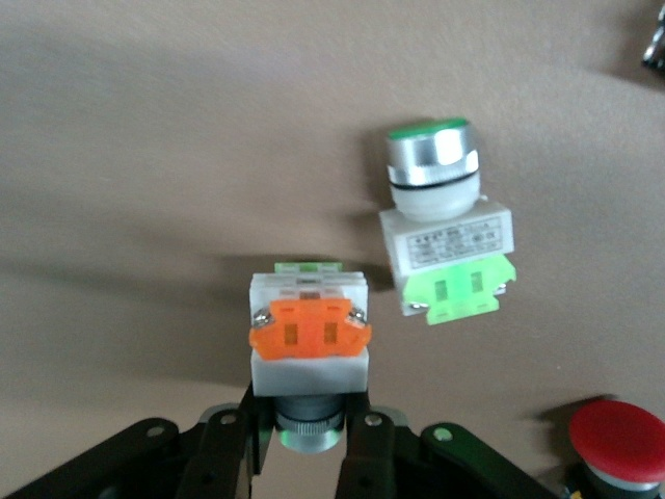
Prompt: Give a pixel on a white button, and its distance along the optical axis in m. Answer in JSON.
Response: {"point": [309, 337], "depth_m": 0.122}

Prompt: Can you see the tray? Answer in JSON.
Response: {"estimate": false}

